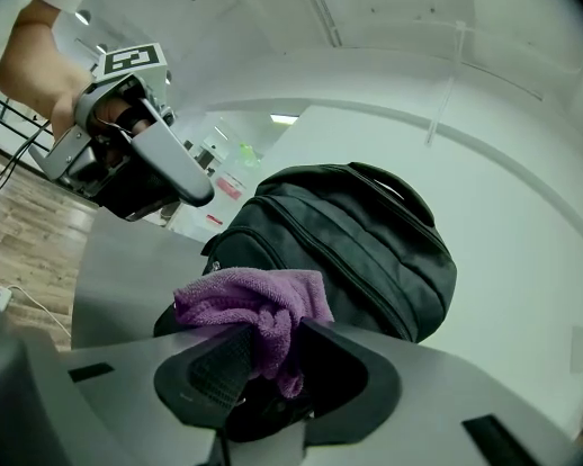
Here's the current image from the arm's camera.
Q: Distance from camera to the spot at [387, 197]: does it exceed 8 cm?
a: No
b: Yes
A: b
Q: How much farther into the scene does the spot at [415, 175] lie than the spot at [243, 221]?
a: 33.4 cm
b: 20.2 cm
c: 12.2 cm
d: 55.2 cm
A: d
Q: Depth of the spot at [369, 107] from the viewer?
a: 261.0 cm
b: 99.5 cm
c: 161.2 cm
A: b
